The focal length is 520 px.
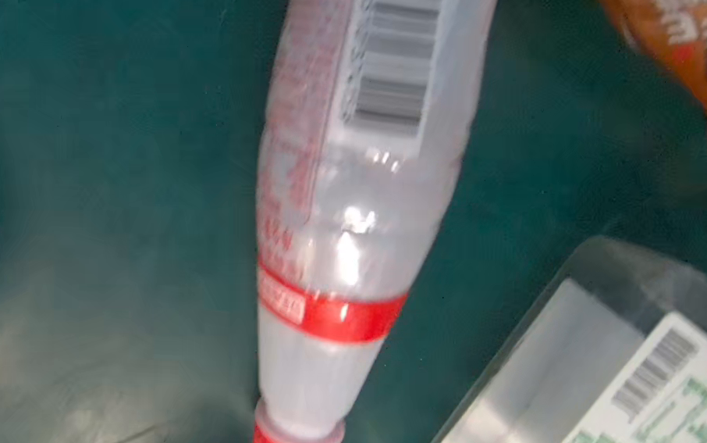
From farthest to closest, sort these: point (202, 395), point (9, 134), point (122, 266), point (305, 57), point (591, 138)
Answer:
1. point (591, 138)
2. point (202, 395)
3. point (122, 266)
4. point (9, 134)
5. point (305, 57)

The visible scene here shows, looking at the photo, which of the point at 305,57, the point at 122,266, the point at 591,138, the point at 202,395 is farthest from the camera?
the point at 591,138

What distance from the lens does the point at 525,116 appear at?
0.206 m

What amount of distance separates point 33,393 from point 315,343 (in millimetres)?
110

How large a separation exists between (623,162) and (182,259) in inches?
6.53

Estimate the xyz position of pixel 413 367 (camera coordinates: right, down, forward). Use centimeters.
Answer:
(2.0, 5.3, 21.6)

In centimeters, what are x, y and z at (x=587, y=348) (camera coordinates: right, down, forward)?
(7.0, 3.8, 19.2)

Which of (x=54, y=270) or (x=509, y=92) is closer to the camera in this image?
(x=54, y=270)

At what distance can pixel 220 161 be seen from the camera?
173 mm

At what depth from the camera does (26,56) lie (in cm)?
14.4

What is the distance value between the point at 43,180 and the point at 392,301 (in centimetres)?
11.7

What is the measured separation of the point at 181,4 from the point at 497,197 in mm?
129

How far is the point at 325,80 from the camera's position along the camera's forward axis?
124 millimetres

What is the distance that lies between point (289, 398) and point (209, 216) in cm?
6.2

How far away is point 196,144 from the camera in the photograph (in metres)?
0.169

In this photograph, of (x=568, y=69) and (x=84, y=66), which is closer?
(x=84, y=66)

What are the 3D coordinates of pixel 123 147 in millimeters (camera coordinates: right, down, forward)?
(-77, -23, 161)

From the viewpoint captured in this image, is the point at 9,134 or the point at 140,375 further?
the point at 140,375

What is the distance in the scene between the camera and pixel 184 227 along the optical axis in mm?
174

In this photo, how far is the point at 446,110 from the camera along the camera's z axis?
5.27 inches

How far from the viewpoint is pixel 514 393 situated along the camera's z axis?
20.5 cm

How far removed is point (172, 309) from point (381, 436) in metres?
0.098

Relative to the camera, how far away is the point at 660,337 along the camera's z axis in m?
0.192
